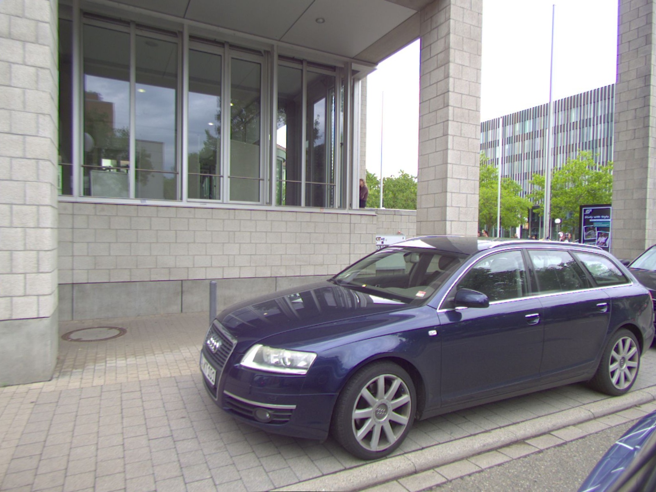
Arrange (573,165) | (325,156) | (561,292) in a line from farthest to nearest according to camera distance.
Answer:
(573,165)
(325,156)
(561,292)

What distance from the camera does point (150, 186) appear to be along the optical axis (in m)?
7.86

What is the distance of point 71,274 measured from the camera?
19.3 feet

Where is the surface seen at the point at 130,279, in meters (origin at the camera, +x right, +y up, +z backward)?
(-3.14, -0.51, -6.27)

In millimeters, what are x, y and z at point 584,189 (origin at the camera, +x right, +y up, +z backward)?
(25353, 5415, -42142)

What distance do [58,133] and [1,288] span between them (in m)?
1.64

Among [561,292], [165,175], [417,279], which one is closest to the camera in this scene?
[561,292]

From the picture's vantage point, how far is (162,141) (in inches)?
310

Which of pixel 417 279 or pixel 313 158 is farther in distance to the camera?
pixel 313 158

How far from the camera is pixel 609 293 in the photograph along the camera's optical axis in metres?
4.15

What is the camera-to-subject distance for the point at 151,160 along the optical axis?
7.86 m

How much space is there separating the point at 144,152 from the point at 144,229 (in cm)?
225

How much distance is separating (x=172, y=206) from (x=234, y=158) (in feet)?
7.50

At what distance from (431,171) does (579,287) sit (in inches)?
111

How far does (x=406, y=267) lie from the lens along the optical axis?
4.93m

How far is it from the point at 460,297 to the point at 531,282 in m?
1.61

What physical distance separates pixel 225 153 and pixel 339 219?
2512mm

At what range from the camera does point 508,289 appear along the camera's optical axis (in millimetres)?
3934

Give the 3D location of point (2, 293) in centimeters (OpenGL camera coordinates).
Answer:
(-288, -41, -342)

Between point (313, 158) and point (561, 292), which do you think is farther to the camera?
point (313, 158)

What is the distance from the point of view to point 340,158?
28.3 ft

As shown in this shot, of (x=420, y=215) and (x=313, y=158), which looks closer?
(x=420, y=215)

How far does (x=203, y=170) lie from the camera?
839cm
